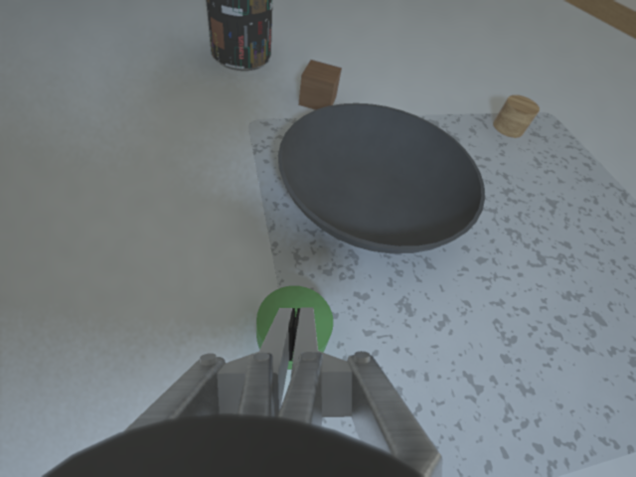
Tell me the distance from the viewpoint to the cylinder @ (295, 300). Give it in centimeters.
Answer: 21.8 cm
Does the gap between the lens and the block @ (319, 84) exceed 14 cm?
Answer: yes
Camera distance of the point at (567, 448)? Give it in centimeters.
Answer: 20.9 cm
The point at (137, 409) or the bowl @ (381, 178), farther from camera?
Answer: the bowl @ (381, 178)
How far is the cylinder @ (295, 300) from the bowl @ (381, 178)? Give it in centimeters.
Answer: 15.0 cm
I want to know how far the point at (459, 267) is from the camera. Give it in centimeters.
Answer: 27.6 cm
